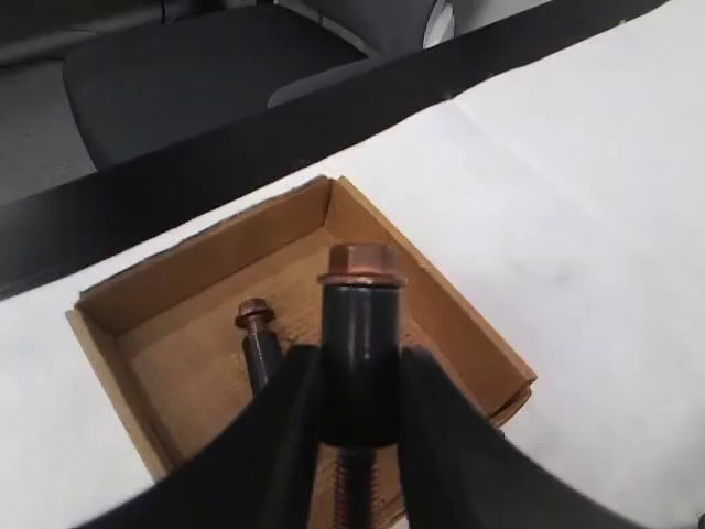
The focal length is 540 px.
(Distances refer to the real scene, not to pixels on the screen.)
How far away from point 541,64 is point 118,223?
1.184 feet

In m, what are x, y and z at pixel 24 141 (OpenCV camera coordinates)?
(-0.766, -0.231, 1.280)

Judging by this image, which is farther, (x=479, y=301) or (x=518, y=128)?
(x=518, y=128)

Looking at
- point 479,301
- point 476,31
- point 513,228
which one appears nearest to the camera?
point 479,301

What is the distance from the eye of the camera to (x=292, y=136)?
39.2 cm

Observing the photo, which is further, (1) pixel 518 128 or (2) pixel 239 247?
(1) pixel 518 128

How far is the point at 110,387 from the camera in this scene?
9.09 inches

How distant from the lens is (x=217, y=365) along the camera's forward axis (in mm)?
281

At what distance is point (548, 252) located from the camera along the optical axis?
1.143 ft

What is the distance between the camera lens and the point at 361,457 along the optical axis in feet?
0.374

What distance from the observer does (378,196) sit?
14.24 inches

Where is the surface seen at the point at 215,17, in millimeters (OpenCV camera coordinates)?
(-249, -403, 985)

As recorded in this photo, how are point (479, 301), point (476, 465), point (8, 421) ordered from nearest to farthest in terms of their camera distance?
point (476, 465), point (8, 421), point (479, 301)

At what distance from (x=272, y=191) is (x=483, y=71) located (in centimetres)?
22.1

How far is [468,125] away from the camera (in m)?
0.413

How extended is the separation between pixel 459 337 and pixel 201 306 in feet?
0.461

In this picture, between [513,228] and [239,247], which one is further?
[513,228]

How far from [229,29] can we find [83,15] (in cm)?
86.8

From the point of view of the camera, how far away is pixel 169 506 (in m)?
0.062

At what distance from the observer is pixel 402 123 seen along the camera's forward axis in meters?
0.406

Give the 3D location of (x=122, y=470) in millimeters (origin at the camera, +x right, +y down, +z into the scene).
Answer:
(-104, 103, 247)

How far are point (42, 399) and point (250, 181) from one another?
0.172 m

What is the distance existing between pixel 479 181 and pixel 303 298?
0.509 ft
